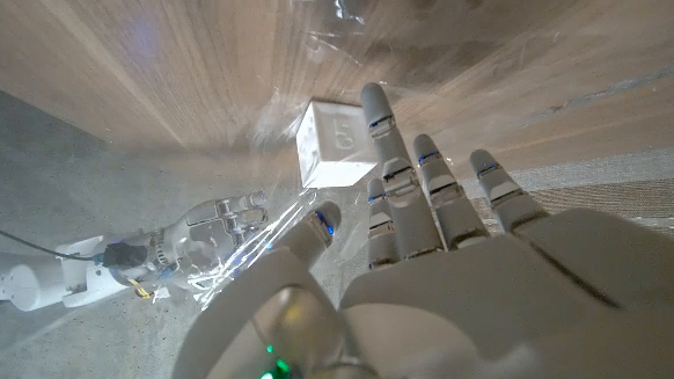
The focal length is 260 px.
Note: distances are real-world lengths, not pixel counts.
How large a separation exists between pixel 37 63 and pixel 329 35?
0.659ft

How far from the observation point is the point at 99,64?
17.7cm

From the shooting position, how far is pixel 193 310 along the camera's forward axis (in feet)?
2.855

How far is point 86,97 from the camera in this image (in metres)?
0.230

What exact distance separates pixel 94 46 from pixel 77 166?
925 millimetres

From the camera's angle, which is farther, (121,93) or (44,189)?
(44,189)

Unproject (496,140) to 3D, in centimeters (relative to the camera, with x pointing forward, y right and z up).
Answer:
(32.9, 20.4, 5.7)

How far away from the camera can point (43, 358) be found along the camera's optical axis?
2.444 ft

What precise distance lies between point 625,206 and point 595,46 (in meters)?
0.369

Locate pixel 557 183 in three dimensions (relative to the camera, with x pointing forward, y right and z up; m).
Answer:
(0.458, 0.396, 0.009)

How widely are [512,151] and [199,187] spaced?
2.992ft

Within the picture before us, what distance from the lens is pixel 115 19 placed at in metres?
0.135

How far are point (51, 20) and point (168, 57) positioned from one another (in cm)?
5.1

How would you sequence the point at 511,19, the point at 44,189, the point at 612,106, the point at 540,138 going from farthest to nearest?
the point at 44,189
the point at 540,138
the point at 612,106
the point at 511,19

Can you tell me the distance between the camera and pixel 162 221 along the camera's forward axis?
870 millimetres

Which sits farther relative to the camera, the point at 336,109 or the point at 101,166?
the point at 101,166

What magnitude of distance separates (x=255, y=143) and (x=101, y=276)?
25.4 cm

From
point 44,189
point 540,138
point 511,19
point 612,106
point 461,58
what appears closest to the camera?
point 511,19

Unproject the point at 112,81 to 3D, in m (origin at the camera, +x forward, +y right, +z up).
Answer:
(0.201, -0.173, 0.076)

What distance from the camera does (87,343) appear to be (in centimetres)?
77.6

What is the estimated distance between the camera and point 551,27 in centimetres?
13.3

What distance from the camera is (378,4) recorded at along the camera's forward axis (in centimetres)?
12.1
